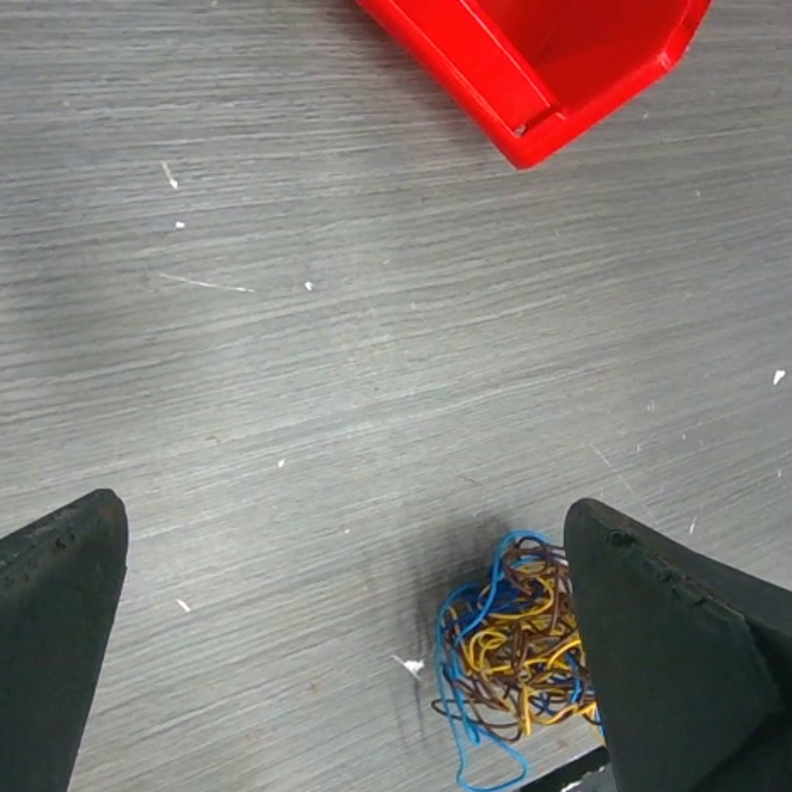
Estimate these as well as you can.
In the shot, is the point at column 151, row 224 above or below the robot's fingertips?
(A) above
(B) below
(A) above
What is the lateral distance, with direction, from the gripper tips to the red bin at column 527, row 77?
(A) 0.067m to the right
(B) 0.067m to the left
(A) 0.067m to the right
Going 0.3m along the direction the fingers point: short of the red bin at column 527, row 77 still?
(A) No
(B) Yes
(A) No
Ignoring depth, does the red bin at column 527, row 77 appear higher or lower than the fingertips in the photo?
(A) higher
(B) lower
(A) higher
